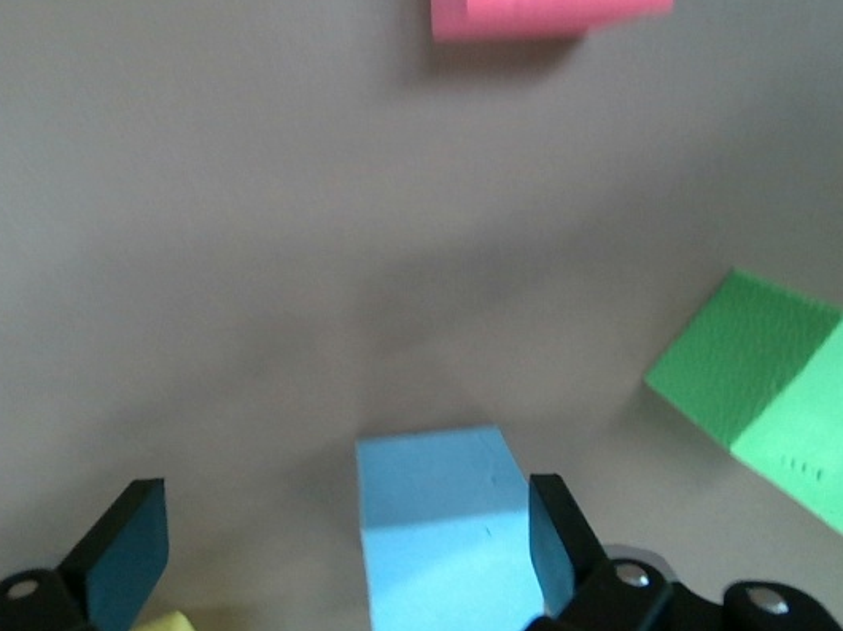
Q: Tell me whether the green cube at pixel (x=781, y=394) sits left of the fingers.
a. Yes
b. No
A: b
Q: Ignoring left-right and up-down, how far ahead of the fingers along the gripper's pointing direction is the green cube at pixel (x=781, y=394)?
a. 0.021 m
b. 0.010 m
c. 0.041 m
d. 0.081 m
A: c
